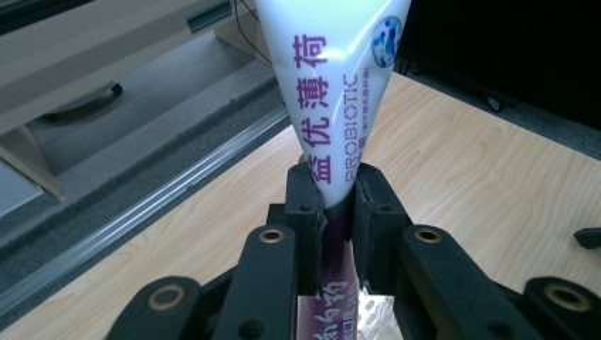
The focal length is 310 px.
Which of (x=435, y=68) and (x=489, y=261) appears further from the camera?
(x=435, y=68)

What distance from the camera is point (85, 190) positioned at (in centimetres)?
123.4

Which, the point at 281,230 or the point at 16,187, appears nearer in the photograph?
the point at 281,230

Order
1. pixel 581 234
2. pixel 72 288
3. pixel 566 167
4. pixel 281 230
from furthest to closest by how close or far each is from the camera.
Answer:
pixel 566 167
pixel 72 288
pixel 581 234
pixel 281 230

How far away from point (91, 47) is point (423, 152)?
3.809 feet

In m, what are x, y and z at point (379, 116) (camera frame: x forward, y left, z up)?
(0.492, -0.128, 0.084)

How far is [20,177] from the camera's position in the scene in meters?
1.08

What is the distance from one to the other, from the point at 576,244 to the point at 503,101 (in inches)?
40.74

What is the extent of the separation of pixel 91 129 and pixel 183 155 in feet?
1.79

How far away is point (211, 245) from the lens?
37.8 cm

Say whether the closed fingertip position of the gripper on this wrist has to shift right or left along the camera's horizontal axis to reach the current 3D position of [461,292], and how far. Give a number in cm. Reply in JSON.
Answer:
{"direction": "right", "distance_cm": 1.8}

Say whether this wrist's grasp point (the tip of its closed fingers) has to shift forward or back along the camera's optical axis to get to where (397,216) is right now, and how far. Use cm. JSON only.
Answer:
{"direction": "back", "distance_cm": 3.7}

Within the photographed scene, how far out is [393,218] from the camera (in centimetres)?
7.6

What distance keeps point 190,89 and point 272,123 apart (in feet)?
1.75

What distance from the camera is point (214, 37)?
1918 mm

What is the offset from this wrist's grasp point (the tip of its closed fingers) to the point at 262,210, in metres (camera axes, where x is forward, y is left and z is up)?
(0.291, 0.058, -0.047)

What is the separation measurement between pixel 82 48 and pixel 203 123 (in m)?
0.53

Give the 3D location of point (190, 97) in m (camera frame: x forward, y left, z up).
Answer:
(1.557, 0.552, 0.368)

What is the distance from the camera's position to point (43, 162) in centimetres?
130.8

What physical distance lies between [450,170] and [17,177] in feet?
4.49

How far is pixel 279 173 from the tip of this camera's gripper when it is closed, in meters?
0.33

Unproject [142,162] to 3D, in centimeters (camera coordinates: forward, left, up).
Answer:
(130.8, 67.1, 3.1)

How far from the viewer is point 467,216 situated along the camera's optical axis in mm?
369

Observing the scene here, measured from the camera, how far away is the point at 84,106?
5.207 ft

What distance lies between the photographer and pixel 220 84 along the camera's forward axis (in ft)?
5.24

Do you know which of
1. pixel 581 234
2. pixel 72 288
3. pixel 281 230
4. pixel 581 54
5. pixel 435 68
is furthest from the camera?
pixel 435 68

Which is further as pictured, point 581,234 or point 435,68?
point 435,68
